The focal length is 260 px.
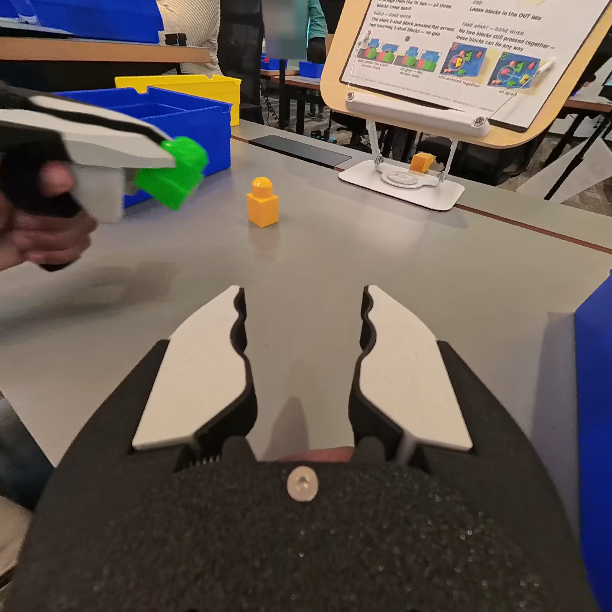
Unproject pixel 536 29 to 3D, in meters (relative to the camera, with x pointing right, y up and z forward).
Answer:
(0.279, 0.333, 0.310)

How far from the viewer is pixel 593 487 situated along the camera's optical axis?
154 mm

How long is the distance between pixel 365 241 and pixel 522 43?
0.985ft

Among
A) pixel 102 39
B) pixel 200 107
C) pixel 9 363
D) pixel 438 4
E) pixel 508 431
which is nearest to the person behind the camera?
pixel 508 431

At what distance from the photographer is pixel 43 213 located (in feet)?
0.545

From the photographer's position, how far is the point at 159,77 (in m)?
0.614

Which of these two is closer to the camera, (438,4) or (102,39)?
(438,4)

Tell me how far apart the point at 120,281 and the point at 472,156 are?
67.06 inches

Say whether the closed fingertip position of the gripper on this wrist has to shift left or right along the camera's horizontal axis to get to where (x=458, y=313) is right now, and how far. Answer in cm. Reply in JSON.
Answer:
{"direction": "right", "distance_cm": 16.2}

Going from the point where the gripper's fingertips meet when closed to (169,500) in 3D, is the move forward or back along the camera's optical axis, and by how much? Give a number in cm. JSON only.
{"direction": "back", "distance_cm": 9.7}

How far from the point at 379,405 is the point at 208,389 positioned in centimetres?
4.7

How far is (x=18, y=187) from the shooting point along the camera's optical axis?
0.499 ft

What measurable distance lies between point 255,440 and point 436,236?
14.42 inches

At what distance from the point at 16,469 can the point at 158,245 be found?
0.280 meters

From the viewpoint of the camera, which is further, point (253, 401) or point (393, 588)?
point (253, 401)

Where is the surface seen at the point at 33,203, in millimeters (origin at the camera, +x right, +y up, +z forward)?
(-170, 64, 160)

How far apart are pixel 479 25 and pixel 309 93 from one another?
2630 millimetres

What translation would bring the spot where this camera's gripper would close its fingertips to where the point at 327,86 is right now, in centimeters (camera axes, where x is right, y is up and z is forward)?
(3.7, 35.9, 28.7)

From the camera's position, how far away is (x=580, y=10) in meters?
0.293

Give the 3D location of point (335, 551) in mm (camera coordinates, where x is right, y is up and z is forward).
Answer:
(5, -39, 41)

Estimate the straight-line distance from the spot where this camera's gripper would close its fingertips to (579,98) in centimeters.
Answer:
244.9

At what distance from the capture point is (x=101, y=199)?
176 mm

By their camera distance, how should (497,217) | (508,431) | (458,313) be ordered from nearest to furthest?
1. (508,431)
2. (458,313)
3. (497,217)

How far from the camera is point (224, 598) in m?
0.037

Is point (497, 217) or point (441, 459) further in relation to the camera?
point (497, 217)

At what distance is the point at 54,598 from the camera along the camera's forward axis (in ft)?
0.122

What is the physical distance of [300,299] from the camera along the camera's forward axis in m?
0.269
